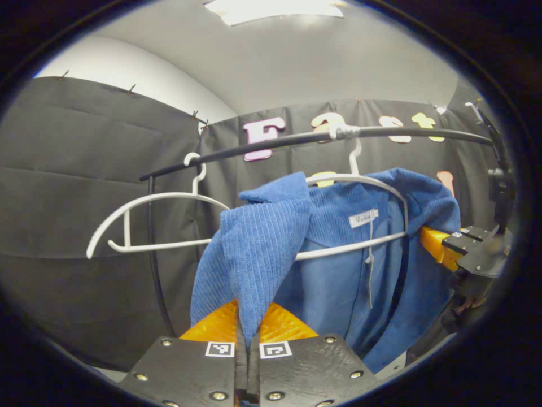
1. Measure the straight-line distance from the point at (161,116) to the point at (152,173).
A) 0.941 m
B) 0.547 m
A) 0.941 m
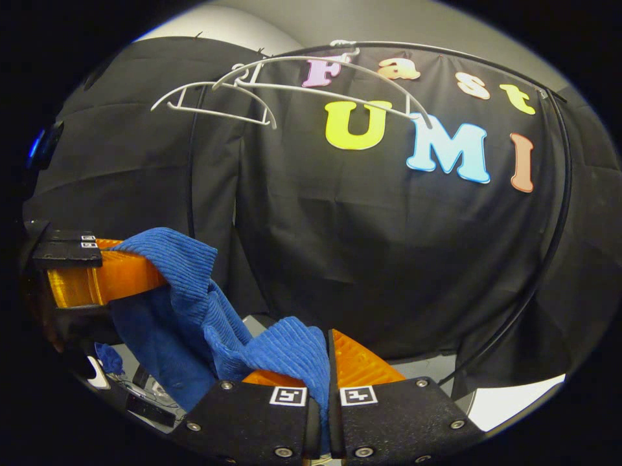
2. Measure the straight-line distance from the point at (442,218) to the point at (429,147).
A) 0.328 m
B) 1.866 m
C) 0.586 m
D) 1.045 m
A) 0.328 m
